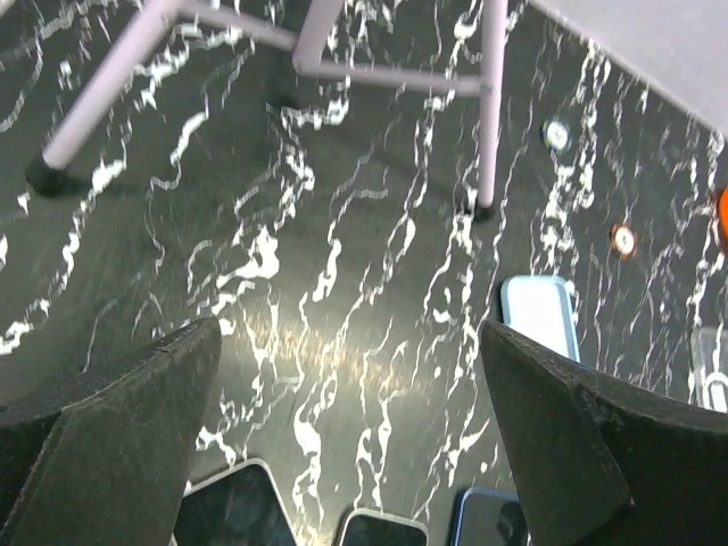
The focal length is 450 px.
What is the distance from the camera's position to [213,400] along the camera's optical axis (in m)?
0.314

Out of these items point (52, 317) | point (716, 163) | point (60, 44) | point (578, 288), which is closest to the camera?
point (52, 317)

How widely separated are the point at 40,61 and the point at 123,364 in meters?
0.329

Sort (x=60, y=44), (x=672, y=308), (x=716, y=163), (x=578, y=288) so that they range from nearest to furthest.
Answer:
(x=60, y=44) → (x=578, y=288) → (x=672, y=308) → (x=716, y=163)

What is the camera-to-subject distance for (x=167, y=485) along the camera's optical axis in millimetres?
109

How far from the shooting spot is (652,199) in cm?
51.9

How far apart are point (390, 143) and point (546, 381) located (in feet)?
1.114

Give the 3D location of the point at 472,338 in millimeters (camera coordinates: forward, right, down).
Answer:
(397, 104, 55)

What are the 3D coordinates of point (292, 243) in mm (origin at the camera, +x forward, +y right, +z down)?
(357, -50, -26)

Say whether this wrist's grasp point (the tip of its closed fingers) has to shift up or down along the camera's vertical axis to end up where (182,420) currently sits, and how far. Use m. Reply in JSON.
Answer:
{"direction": "down", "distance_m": 0.020}

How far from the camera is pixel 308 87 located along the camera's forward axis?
0.389 m

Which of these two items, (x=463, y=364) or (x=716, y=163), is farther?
(x=716, y=163)

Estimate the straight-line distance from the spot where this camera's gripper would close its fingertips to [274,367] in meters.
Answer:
0.200

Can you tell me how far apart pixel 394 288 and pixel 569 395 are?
0.291 meters

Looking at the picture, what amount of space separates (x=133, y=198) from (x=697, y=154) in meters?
0.658

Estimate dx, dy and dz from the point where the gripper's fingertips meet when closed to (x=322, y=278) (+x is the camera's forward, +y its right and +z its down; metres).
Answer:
(0.211, -0.025, -0.017)

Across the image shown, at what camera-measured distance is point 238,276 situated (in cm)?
33.7

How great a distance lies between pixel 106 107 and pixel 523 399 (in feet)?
0.890

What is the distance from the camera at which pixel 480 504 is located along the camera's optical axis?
1.211ft

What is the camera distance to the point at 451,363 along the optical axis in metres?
0.385

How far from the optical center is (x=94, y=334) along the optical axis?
0.297 m

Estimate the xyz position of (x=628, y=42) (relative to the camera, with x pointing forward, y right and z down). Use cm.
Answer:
(51.9, 32.2, -27.6)

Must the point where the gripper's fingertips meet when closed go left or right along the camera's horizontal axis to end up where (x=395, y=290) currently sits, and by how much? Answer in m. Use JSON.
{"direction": "right", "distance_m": 0.036}

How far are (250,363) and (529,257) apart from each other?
0.931ft

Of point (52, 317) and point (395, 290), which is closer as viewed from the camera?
point (52, 317)

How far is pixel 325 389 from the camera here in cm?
34.4

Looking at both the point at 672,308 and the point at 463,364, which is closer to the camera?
the point at 463,364
